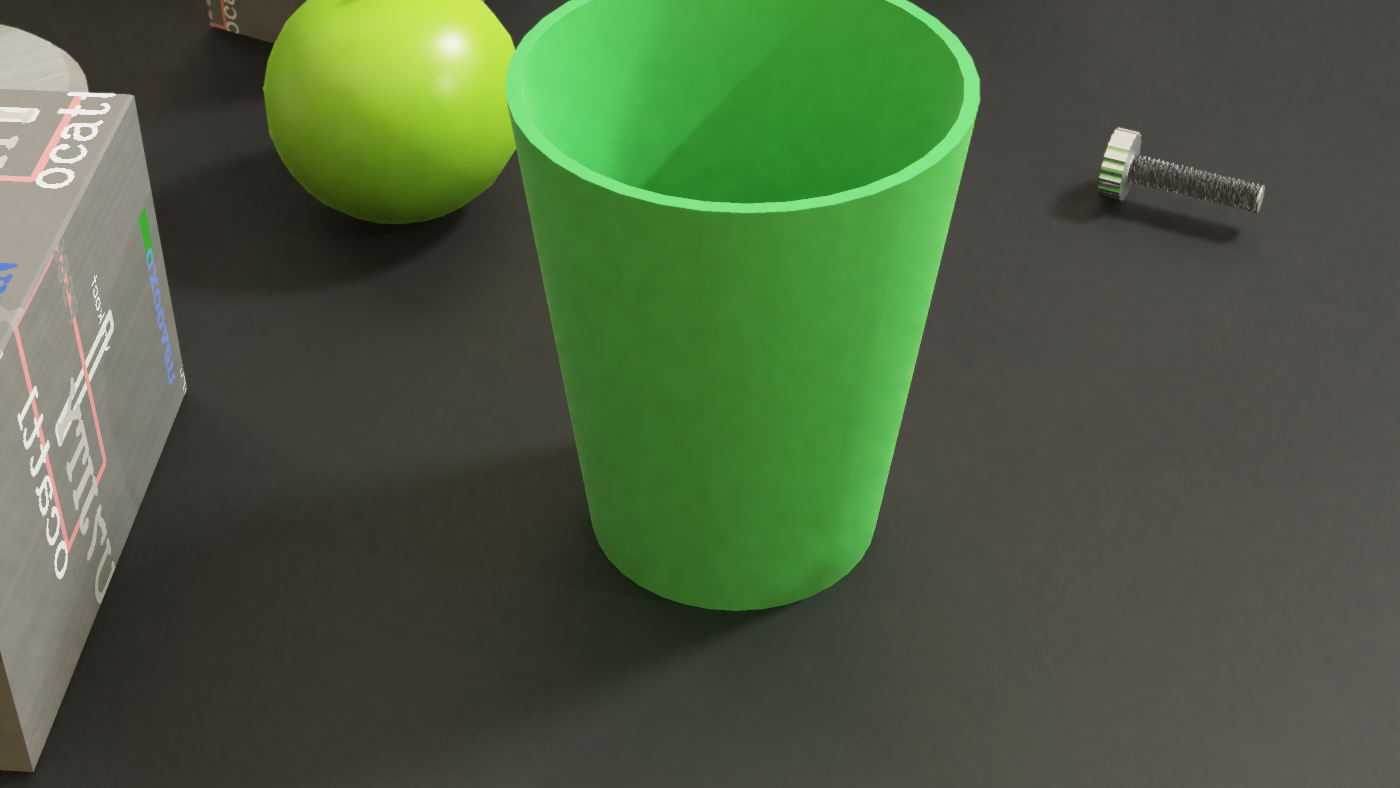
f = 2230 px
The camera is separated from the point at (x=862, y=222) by 405 millimetres.
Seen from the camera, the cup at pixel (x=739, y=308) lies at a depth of 414 millimetres.
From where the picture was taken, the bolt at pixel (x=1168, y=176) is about 589 millimetres away.
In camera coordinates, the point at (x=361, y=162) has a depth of 554 millimetres.
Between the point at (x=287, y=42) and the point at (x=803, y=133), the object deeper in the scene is the point at (x=287, y=42).
